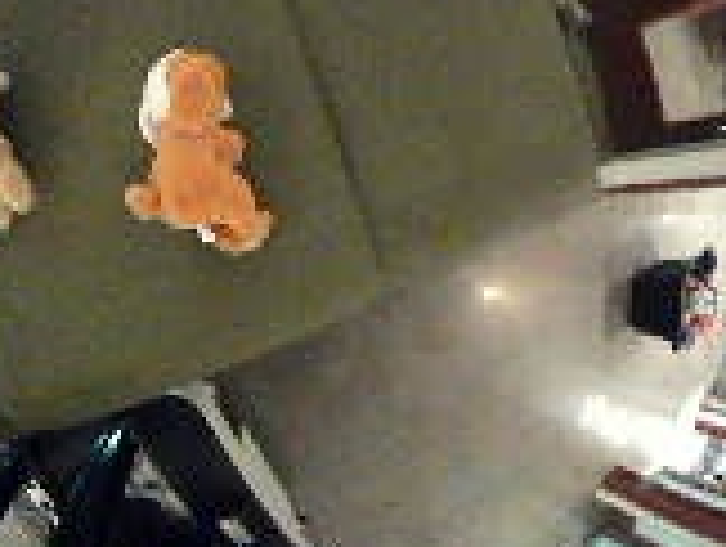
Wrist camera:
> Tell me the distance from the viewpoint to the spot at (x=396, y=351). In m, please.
Around 1.021 m.
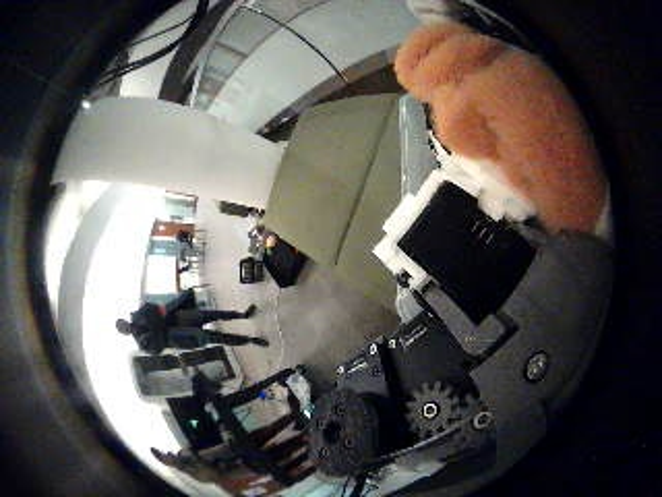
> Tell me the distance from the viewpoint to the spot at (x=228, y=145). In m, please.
Around 0.734 m.
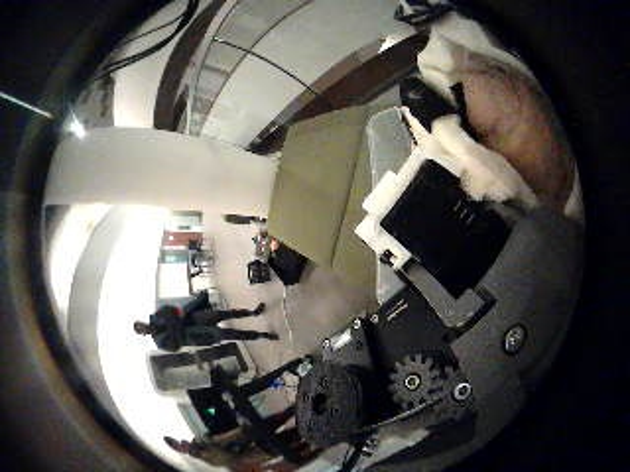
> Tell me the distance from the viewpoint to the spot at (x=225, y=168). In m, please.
Around 0.882 m.
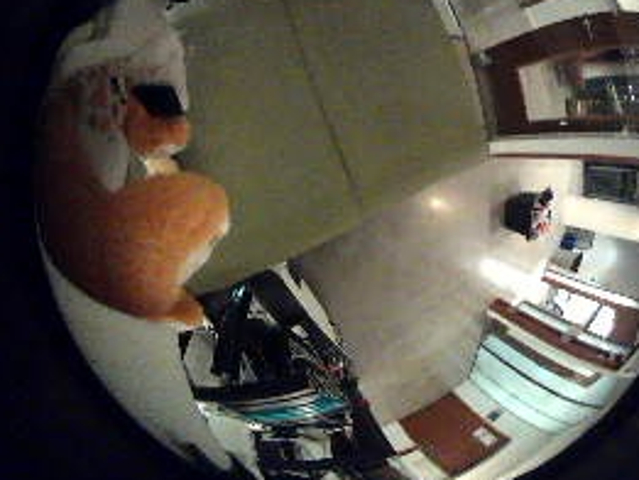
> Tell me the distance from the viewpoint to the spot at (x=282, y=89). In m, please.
Around 0.327 m.
